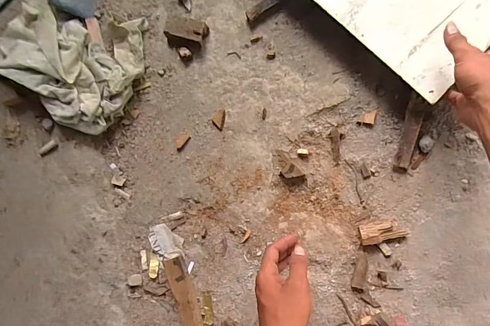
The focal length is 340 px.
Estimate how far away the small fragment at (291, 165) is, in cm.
52.6
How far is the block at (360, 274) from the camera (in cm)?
52.7
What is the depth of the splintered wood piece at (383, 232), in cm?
51.5
